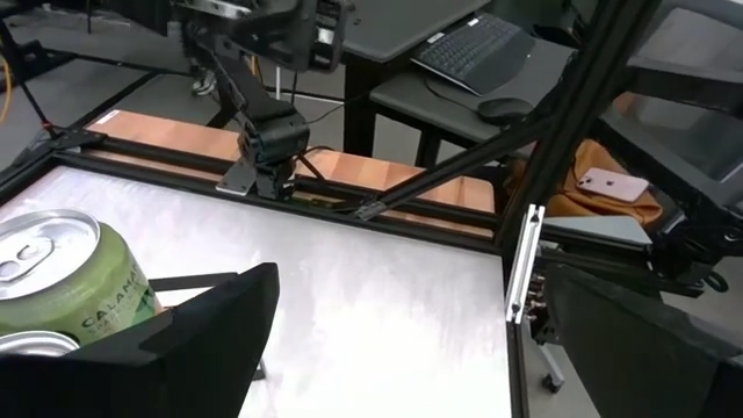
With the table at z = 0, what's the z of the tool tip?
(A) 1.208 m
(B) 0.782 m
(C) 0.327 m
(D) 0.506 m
C
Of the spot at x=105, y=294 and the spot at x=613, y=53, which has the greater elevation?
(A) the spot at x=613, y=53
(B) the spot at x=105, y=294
A
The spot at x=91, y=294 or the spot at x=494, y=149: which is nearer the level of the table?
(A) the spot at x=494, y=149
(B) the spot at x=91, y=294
A
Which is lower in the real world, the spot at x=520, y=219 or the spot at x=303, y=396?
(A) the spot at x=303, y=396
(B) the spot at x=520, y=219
A
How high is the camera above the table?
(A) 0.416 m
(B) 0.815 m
A
